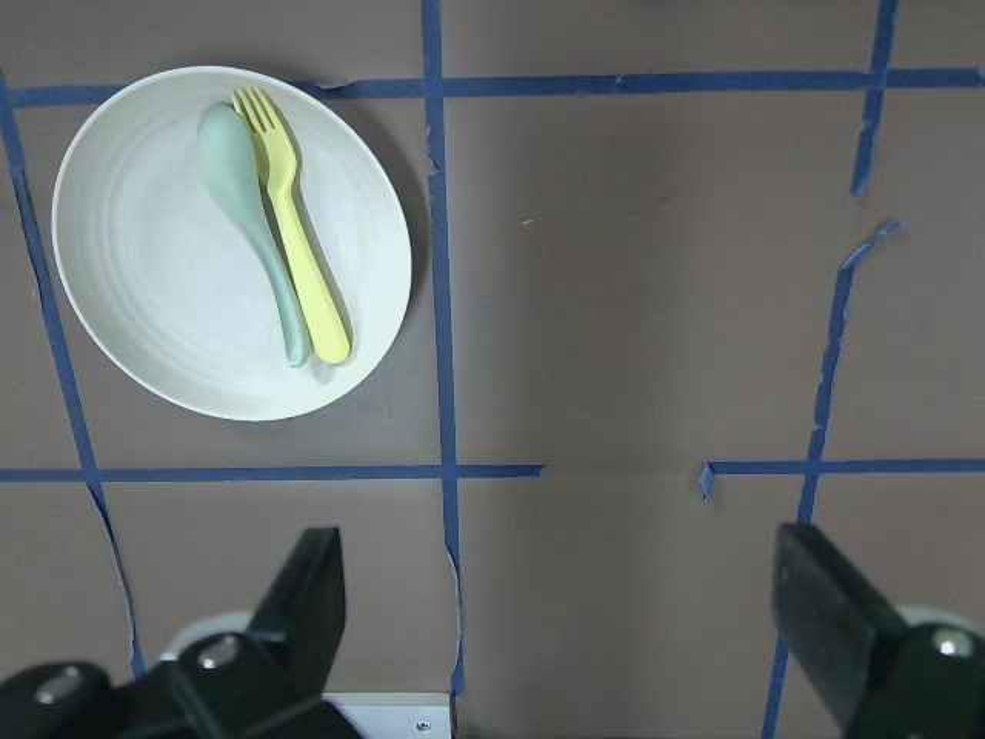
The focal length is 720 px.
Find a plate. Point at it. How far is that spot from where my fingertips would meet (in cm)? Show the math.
Where the fingertips would meet: at (556, 541), depth ≈ 15.9 cm
Plate: at (165, 284), depth ≈ 43.2 cm
Forward = object depth − fingertip depth = 43.2 − 15.9 = 27.3 cm
Right of the fingertips ≈ -21.5 cm
Down from the fingertips ≈ -8.9 cm
Distance = √(forward² + right² + down²) = √(27.3² + (-21.5)² + (-8.9)²) = 35.9 cm
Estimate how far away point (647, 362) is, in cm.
44.8
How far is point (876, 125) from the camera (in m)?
0.397
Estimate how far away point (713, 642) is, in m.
0.525
